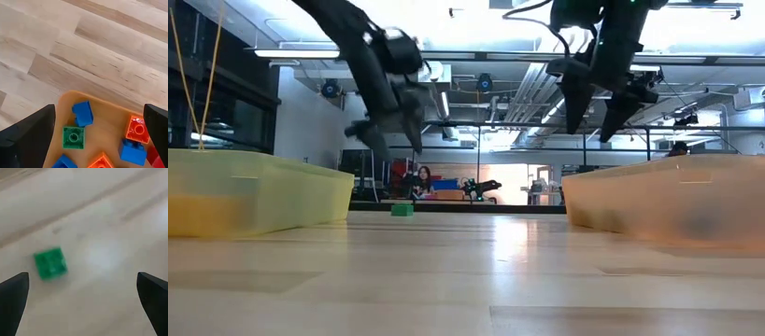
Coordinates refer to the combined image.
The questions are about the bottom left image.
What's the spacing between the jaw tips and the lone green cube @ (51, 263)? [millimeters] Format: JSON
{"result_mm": 90}
